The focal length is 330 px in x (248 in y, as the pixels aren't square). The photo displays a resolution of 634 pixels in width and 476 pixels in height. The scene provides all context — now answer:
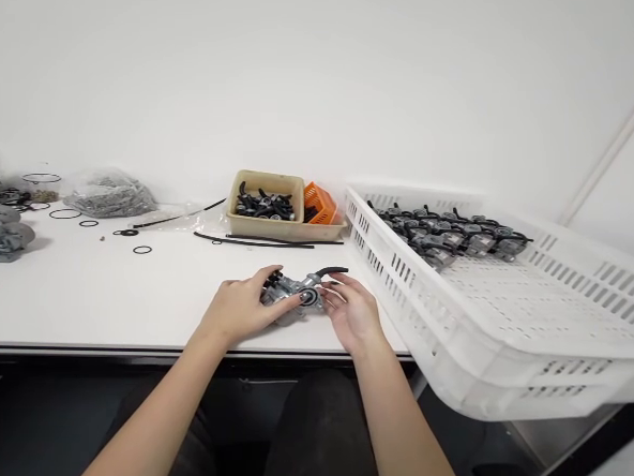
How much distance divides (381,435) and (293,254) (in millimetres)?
376

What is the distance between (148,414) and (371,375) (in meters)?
0.219

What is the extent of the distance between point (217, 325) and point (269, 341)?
7.7 cm

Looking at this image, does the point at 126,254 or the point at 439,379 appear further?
the point at 126,254

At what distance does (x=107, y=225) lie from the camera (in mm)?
626

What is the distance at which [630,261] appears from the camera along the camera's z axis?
1.918ft

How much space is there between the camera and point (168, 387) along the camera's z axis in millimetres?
327

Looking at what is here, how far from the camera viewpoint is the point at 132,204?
67.1cm

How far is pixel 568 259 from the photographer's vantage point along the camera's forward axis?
0.676 meters

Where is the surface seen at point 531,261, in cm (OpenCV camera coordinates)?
(48.0, 6.6, 77.1)

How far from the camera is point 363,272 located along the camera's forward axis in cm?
62.1

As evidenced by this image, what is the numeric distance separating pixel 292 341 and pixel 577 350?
0.286m

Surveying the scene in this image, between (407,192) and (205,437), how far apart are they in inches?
29.75

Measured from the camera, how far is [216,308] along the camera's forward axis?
406mm

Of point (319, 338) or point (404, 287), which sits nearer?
point (319, 338)

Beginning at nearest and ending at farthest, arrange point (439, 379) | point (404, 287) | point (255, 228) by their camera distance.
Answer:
point (439, 379), point (404, 287), point (255, 228)

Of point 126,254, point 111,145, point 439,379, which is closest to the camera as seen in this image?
point 439,379

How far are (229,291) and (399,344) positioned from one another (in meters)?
0.241

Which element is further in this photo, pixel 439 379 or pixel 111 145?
pixel 111 145

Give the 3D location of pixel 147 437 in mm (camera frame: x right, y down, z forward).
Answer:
(-141, 216, 299)

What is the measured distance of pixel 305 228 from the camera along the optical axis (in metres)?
0.675

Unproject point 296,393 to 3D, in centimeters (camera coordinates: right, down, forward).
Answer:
(-4.1, 39.5, 69.8)

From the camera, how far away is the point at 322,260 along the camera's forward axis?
0.654 m
